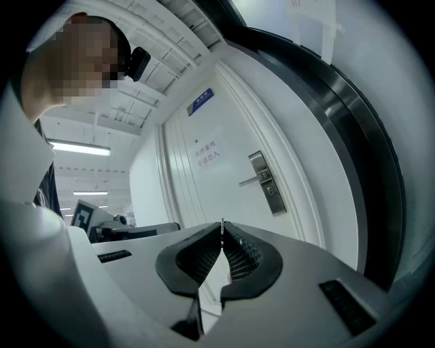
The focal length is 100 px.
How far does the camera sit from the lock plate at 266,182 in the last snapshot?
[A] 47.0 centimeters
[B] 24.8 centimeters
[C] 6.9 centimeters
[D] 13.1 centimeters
A

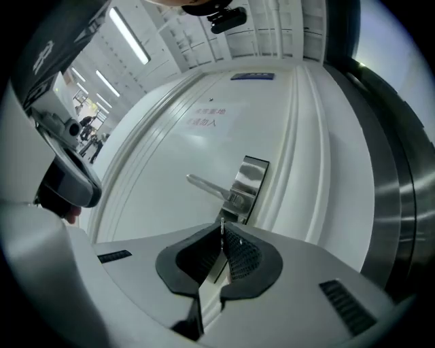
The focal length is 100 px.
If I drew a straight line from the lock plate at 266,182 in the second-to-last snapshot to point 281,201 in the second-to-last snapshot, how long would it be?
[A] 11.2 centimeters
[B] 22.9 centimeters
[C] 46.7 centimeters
A

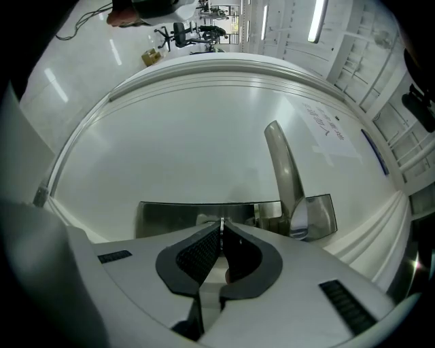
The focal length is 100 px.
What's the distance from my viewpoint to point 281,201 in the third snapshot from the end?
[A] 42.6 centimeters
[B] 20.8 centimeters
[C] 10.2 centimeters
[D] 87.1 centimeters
A

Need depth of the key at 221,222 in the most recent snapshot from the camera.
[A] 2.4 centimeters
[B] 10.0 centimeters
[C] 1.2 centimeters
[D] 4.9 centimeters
B

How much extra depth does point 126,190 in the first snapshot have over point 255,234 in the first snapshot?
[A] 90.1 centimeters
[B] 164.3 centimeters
B

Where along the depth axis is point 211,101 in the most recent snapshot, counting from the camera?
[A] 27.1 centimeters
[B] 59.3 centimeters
A

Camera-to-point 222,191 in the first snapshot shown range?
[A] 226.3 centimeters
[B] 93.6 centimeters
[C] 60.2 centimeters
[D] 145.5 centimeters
C

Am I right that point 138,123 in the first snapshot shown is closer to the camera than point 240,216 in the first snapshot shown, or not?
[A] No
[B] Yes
A

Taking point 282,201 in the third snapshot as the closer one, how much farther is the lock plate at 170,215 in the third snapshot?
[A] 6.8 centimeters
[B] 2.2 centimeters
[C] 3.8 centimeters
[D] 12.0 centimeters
C

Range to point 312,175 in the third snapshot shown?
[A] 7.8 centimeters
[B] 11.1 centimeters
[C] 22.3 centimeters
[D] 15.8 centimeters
D

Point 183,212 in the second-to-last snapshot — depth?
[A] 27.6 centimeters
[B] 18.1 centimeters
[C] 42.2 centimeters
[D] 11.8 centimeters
A

